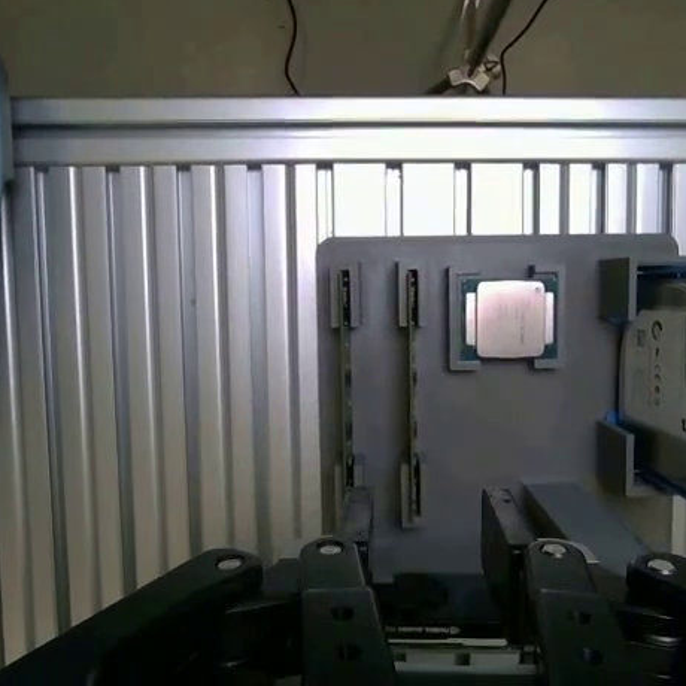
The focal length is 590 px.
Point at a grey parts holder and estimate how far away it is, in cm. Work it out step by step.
Position in the image: (421, 431)
Edge pixels: (320, 406), (614, 402)
Span in pixels = sqrt((614 - 320)^2 + (406 - 402)^2) = 294 px
Physical span ≈ 17.1 cm
Depth = focal length * physical span / span in pixels = 590 * 17.1 / 294 = 34.3 cm
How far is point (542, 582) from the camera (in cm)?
9.4
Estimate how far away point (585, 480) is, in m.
0.34
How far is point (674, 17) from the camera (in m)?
1.19
